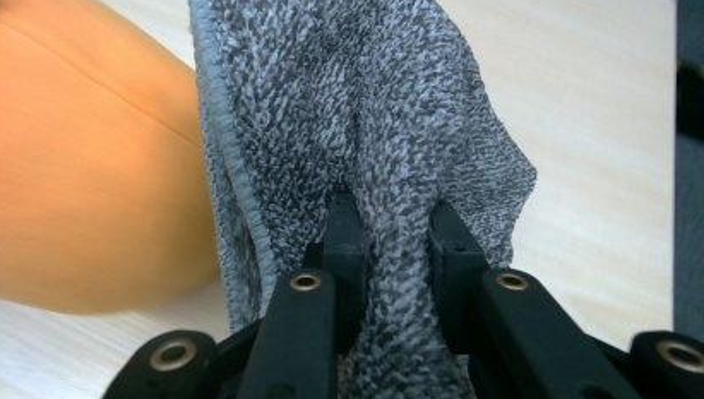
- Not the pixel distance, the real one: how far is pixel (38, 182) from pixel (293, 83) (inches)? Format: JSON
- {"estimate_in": 3.2}
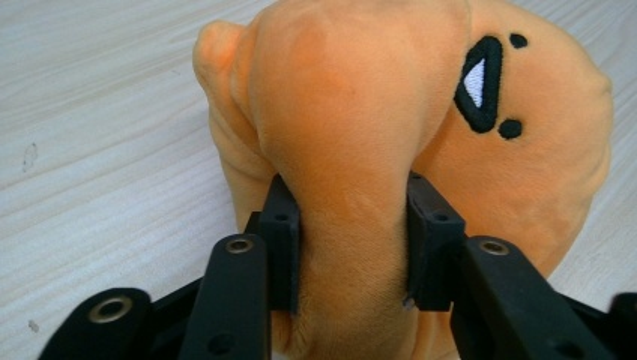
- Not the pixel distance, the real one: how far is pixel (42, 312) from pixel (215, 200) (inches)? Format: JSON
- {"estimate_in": 3.1}
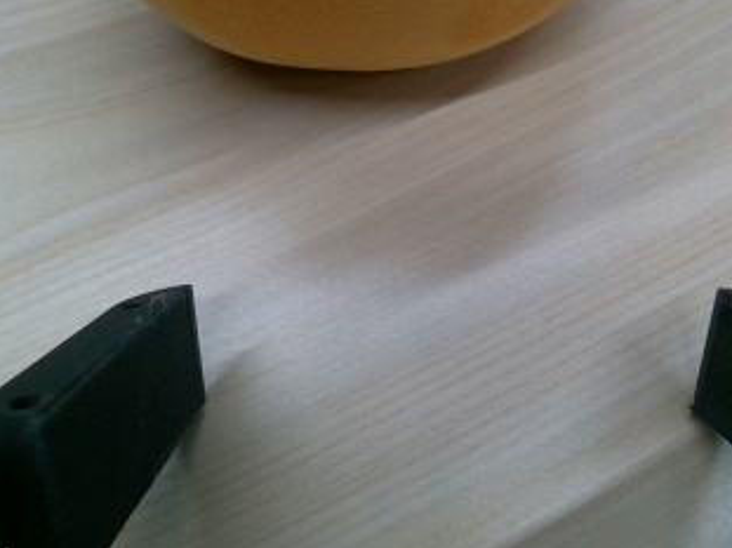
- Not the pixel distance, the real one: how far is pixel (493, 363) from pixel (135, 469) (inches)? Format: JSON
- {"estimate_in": 2.6}
